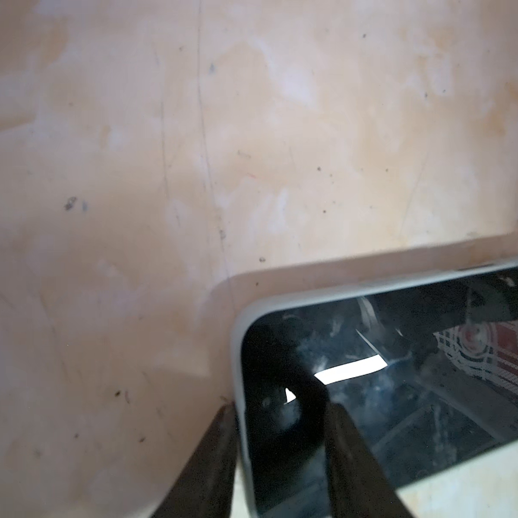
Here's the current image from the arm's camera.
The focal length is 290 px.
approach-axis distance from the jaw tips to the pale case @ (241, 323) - 1 centimeter.
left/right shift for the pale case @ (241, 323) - Left 1 centimeter.
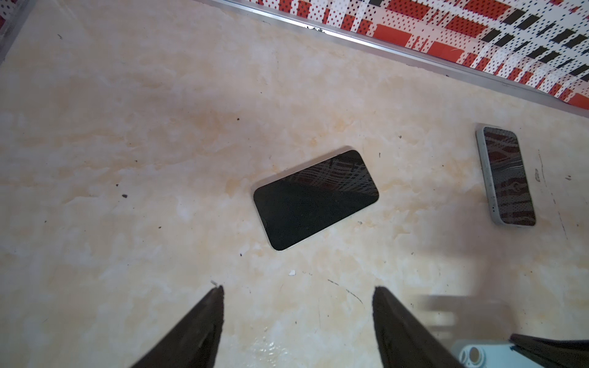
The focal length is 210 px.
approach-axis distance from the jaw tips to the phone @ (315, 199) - 15 centimeters.
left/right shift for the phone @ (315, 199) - Right 2 centimeters.
